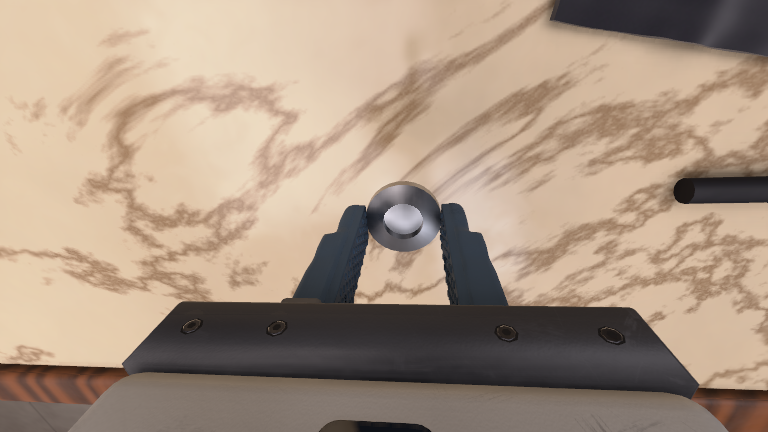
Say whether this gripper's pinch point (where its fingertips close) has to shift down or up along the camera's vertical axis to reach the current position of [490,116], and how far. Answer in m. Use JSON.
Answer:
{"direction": "up", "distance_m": 0.071}

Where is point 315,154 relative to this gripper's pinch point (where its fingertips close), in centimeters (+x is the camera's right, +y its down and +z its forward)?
(-6.2, -4.9, 7.5)

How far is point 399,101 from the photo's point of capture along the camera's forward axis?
0.217 m

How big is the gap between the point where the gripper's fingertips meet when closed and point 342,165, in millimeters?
97

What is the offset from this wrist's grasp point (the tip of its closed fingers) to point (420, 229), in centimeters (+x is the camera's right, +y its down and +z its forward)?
(0.8, 0.4, -0.4)

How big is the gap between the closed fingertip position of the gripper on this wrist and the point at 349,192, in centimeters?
9.7

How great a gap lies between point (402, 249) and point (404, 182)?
0.119 feet

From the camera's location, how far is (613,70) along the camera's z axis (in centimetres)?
19.8

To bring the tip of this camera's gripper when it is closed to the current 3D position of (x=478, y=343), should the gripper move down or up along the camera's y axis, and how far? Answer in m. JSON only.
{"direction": "down", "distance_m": 0.023}

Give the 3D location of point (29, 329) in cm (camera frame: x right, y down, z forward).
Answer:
(-40.3, 12.9, 36.0)

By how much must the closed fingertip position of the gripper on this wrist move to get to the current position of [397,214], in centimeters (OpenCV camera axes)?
(-0.3, -0.3, -0.2)

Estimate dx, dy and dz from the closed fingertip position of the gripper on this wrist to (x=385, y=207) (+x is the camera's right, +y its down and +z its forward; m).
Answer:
(-0.009, -0.007, -0.009)

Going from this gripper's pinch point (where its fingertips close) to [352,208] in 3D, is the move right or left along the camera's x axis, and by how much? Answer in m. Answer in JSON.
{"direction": "left", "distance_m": 0.026}

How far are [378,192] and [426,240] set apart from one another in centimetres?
3.5

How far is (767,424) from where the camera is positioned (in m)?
0.317

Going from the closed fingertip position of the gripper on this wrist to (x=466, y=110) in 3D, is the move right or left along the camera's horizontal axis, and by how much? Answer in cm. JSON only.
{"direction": "right", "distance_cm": 4.6}

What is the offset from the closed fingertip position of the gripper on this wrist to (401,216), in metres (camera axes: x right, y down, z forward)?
(-0.001, -0.002, -0.002)

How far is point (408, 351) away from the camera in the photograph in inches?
2.53

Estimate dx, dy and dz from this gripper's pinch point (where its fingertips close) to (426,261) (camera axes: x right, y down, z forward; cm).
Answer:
(2.7, 3.7, 11.1)

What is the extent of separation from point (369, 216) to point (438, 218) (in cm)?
3.4
